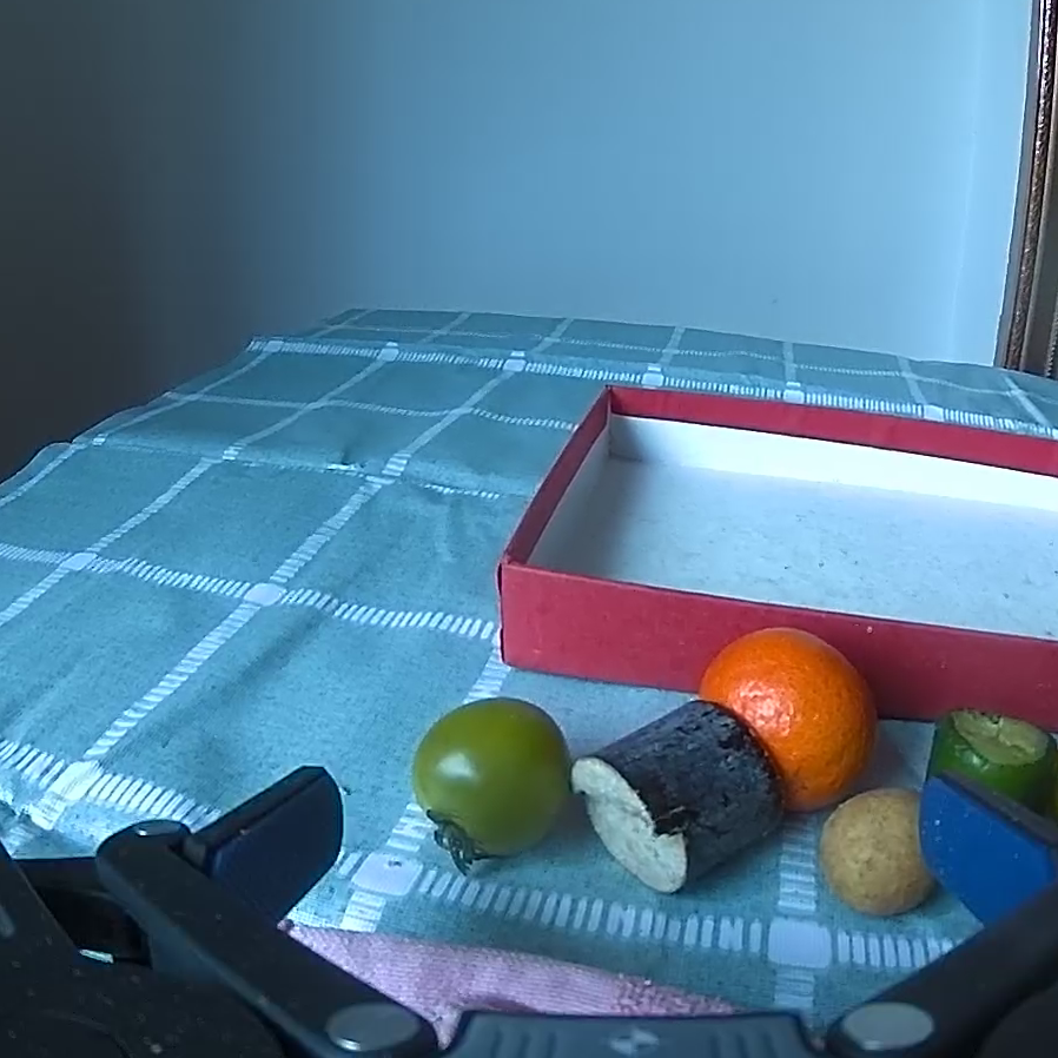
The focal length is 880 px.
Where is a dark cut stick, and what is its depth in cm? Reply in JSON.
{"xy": [687, 791], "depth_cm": 17.3}
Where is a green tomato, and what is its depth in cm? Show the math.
Location: (490, 774)
Endpoints: (417, 804), (567, 751)
Size in the image = sqrt((567 - 417)^2 + (804 - 751)^2) = 159 px
Real size: about 3.5 cm
Distance = focal length * real size / size in the image = 880 * 3.5 / 159 = 19.4 cm
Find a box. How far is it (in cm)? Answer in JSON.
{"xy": [1046, 583], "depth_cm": 32.7}
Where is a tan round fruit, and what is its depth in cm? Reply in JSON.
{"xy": [870, 838], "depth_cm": 17.3}
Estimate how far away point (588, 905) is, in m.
0.18
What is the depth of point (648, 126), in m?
0.82
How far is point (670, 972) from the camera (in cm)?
16.3
